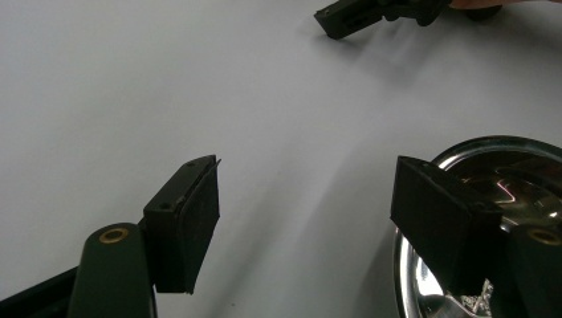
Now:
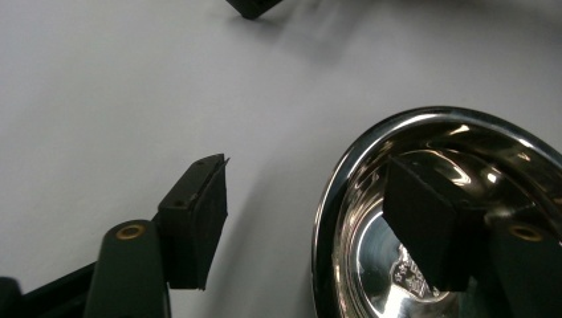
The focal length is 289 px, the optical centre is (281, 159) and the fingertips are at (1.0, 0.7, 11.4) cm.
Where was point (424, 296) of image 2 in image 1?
[478, 312]
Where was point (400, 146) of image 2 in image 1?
[468, 170]
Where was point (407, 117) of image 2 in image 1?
[478, 144]
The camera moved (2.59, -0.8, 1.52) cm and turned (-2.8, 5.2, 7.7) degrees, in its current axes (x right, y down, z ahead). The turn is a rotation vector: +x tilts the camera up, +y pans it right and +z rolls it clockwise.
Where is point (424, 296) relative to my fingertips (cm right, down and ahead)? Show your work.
Match in image 1: (478, 312)
Lens distortion: small
With the camera's turn undone = (478, 312) rotated by (2.8, -5.2, -7.7) degrees = (454, 263)
Disparity in y = 263 - 296 = -33 px
Pixels from centre = 263 - 159 = 104 px
Depth = (focal length * move down - pixels from centre * move ahead) / disparity = (289 * (-0.8) - 104 * 1.52) / (-33) = (-231.2 - 158.08) / (-33) = -389.28 / (-33) = 11.8 cm
Right of the camera = (x - centre x) * depth / focal length = (424 - 281) * 11.8 / 289 = 5.8 cm
Down from the camera = (y - centre y) * depth / focal length = (296 - 159) * 11.8 / 289 = 5.6 cm
From the fingertips = (right, down, depth) - fingertips = (5.8, 5.6, 11.8) - (1.0, 0.7, 11.4) = (4.8, 4.9, 0.4) cm
Would the fingertips close on that exact spot? no
